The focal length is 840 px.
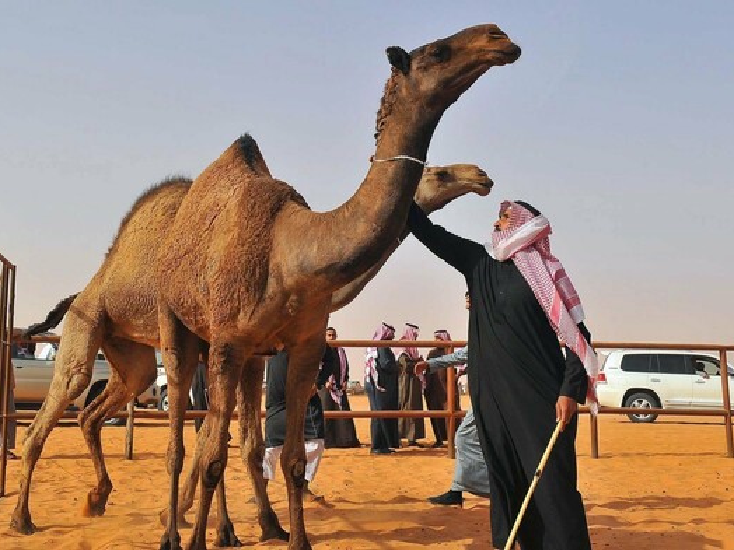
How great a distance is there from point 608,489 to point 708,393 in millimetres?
12596

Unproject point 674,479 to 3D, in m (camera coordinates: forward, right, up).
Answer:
(9.99, 3.62, -2.41)

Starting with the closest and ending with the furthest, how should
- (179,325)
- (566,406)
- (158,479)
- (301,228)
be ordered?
(566,406) → (301,228) → (179,325) → (158,479)

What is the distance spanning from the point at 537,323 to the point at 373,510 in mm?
4001

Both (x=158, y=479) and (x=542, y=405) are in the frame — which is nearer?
(x=542, y=405)

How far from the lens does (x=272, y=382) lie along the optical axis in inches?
324

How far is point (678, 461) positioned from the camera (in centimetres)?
1190

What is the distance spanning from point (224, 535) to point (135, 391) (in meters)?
2.29

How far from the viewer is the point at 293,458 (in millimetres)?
5432

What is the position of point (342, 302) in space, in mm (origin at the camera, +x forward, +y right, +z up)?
(6283, -184, -209)

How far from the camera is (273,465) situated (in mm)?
8006

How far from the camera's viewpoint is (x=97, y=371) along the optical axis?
1659 centimetres

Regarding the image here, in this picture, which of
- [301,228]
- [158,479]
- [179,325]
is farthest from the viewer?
[158,479]

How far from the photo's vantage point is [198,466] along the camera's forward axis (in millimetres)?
5862

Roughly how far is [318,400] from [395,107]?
4.54 m

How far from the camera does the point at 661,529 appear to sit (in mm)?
6842

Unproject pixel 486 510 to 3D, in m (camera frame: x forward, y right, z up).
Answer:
(7.52, 1.07, -2.10)

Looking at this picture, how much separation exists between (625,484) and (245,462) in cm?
515

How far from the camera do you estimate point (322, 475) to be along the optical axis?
10147mm

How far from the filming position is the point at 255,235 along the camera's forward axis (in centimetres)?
520

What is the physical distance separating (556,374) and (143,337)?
395cm

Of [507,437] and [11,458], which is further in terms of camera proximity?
[11,458]

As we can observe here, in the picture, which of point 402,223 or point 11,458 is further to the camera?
point 11,458
